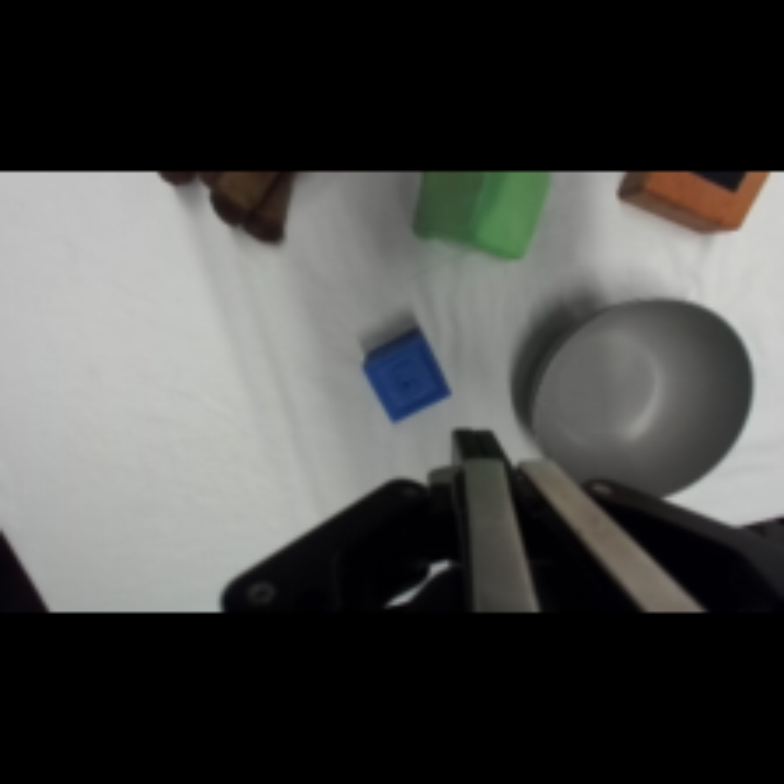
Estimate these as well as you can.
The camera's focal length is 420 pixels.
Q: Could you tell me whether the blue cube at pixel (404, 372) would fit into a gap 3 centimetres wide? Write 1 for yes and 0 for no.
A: 0
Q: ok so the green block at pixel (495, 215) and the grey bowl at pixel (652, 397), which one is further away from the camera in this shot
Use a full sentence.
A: Between the grey bowl at pixel (652, 397) and the green block at pixel (495, 215), the one that lies farther from the camera is the grey bowl.
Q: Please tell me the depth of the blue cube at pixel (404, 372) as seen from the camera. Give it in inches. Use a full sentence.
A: From the viewpoint of this photo, the blue cube at pixel (404, 372) is 13.7 inches away.
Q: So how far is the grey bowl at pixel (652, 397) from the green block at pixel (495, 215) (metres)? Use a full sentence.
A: The estimated distance from the green block at pixel (495, 215) to the grey bowl at pixel (652, 397) is 0.232 metres.
